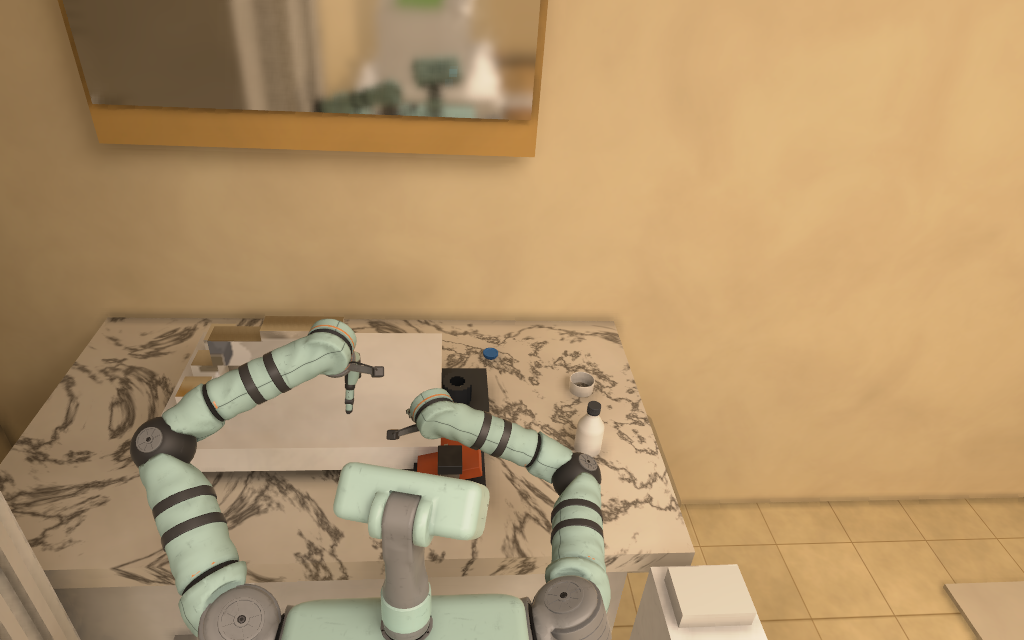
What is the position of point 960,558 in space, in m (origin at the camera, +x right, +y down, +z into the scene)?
(1.691, 0.899, 2.541)

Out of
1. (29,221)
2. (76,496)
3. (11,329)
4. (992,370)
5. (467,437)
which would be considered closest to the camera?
(467,437)

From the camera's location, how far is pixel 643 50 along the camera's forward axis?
5.473 ft

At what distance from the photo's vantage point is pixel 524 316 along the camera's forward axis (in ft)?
6.880

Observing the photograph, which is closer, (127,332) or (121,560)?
(121,560)

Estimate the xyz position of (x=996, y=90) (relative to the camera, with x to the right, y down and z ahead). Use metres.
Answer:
(1.293, -0.612, 1.798)

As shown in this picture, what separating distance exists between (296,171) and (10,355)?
3.604 ft

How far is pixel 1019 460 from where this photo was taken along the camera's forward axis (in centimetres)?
268.0

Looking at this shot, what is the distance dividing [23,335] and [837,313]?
98.88 inches

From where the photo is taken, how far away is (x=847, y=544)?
256.1 centimetres

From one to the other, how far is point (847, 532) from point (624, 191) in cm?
170.1

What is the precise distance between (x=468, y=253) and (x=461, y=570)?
90.3cm

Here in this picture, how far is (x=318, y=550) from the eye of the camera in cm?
137.5

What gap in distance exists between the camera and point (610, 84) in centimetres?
170.9

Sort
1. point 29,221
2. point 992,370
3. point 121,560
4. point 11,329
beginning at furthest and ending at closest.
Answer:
point 992,370, point 11,329, point 29,221, point 121,560

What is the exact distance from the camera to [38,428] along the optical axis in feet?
5.259

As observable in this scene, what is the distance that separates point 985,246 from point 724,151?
946 millimetres

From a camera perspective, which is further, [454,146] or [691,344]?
[691,344]

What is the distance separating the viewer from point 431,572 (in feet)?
4.590

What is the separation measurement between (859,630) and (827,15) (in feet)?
6.355

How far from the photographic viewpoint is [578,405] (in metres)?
1.793

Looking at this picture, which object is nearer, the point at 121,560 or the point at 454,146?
the point at 121,560

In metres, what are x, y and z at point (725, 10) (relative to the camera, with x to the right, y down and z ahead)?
(0.516, -0.749, 1.630)
